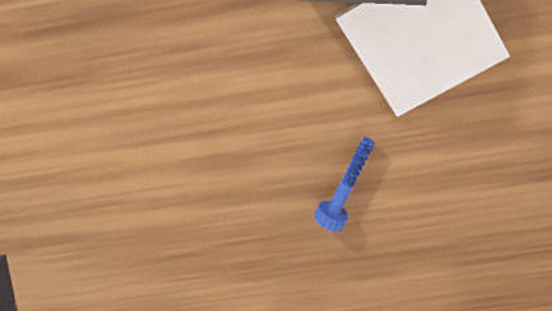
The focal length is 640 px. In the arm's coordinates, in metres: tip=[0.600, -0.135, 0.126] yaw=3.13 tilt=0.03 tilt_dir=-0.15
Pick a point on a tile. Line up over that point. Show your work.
Tile: at (425, 39)
Where the gripper would land: (297, 17)
Gap right in the image ≈ 0.051 m
Gap up in the image ≈ -0.008 m
Image right, in the arm's axes = (cos(yaw), sin(yaw)) = (cos(3.13), sin(3.13)) = (-1.000, 0.012)
Image up, in the arm's axes = (-sin(yaw), cos(yaw)) = (-0.012, -1.000)
Move = gap right · image right + gap up · image up = 0.051 · (-1.000, 0.012) + (-0.008) · (-0.012, -1.000) = (-0.051, 0.009) m
Goal = tip + move = (0.600, -0.135) + (-0.051, 0.009) = (0.549, -0.126) m
Distance to move = √((-0.051)² + 0.009²) = 0.052 m
Lined up before the move (within 0.02 m)? 0.052 ≥ 0.02, so no
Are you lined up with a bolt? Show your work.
Bolt: at (334, 208)
Where the gripper would land: (297, 17)
Gap right in the image ≈ 0.017 m
Gap up in the image ≈ -0.086 m
Image right, in the arm's axes = (cos(yaw), sin(yaw)) = (cos(3.13), sin(3.13)) = (-1.000, 0.012)
Image up, in the arm's axes = (-sin(yaw), cos(yaw)) = (-0.012, -1.000)
Move = gap right · image right + gap up · image up = 0.017 · (-1.000, 0.012) + (-0.086) · (-0.012, -1.000) = (-0.016, 0.086) m
Goal = tip + move = (0.600, -0.135) + (-0.016, 0.086) = (0.584, -0.049) m
Distance to move = √((-0.016)² + 0.086²) = 0.087 m
Lined up (within 0.02 m)? 0.087 ≥ 0.02, so no
